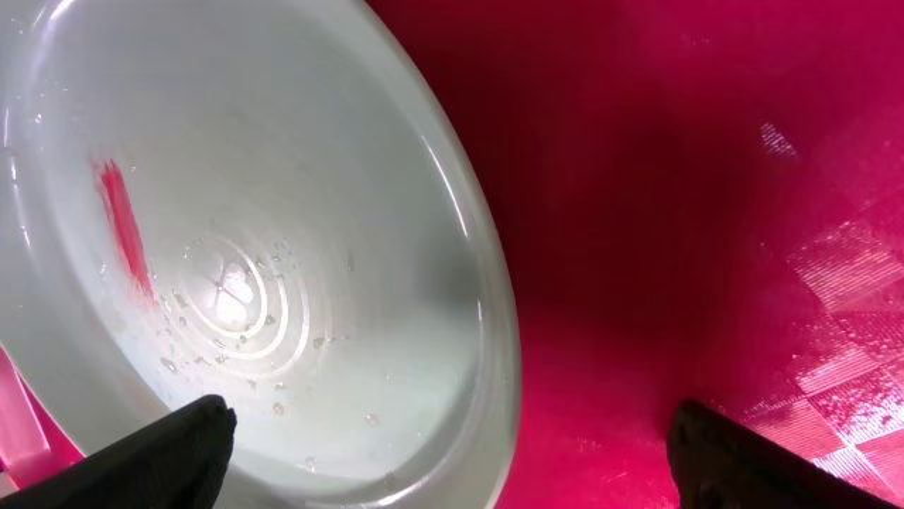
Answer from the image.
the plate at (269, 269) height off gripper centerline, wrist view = up 1.4 cm
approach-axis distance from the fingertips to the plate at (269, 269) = 4.2 cm
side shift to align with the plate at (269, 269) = left 5.0 cm
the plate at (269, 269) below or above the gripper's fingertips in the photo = above
